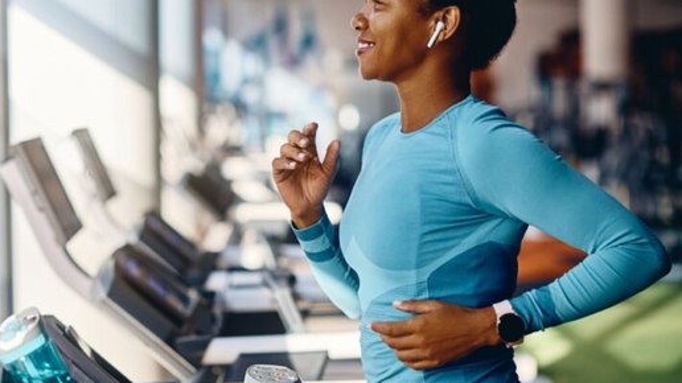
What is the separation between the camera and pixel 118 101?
475cm

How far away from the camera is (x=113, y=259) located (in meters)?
2.92

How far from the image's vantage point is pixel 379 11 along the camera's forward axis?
1.43 m

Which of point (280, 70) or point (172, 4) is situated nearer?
point (172, 4)

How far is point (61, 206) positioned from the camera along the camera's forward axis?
9.59 ft

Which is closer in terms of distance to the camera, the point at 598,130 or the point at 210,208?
the point at 210,208

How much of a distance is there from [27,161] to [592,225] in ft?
5.76

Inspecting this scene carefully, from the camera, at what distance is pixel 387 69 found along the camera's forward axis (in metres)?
1.43

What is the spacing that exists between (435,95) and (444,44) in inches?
2.7

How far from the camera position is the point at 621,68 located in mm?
17122

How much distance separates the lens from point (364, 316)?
1.46 metres

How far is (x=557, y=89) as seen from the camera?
2124 cm

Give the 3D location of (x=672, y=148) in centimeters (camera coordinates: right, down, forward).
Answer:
(290, -38, 959)

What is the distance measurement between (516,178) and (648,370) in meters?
4.39

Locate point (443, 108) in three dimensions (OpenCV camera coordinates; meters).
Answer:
(0.13, -0.11, 1.43)

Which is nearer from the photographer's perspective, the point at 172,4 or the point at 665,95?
the point at 172,4

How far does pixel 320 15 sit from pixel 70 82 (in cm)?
1997

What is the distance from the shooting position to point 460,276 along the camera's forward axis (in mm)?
1381

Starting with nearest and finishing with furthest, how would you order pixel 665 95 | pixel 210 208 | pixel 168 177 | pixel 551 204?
pixel 551 204, pixel 210 208, pixel 168 177, pixel 665 95

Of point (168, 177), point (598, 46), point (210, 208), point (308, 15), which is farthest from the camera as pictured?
point (308, 15)

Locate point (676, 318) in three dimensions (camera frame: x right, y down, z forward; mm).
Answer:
(2016, 767, 6619)

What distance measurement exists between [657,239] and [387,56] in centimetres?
41

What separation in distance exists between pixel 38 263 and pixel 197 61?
6711 mm
